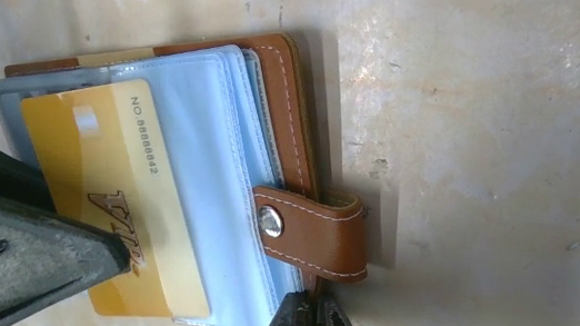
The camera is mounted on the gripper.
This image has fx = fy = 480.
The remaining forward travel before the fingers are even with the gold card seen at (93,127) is 49 mm.
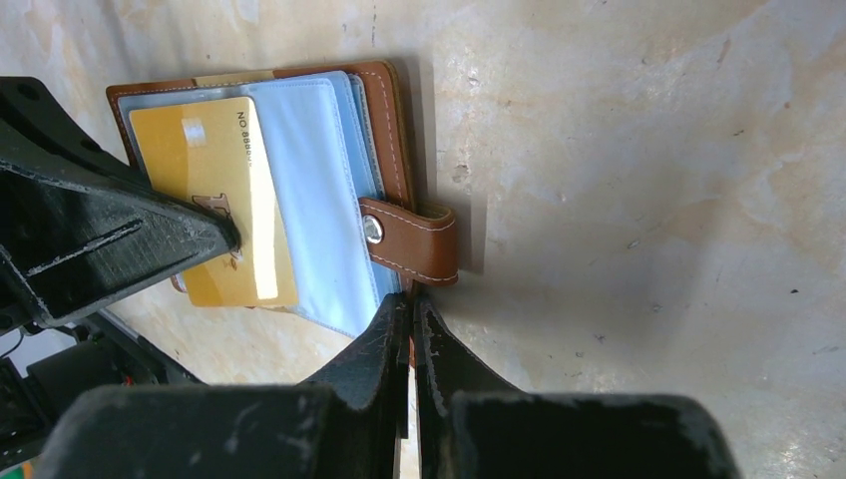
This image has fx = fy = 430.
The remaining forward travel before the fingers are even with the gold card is 53 mm.
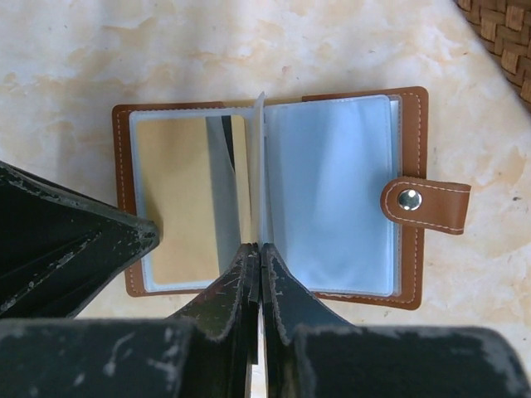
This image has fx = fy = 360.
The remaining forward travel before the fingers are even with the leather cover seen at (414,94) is 60 mm.
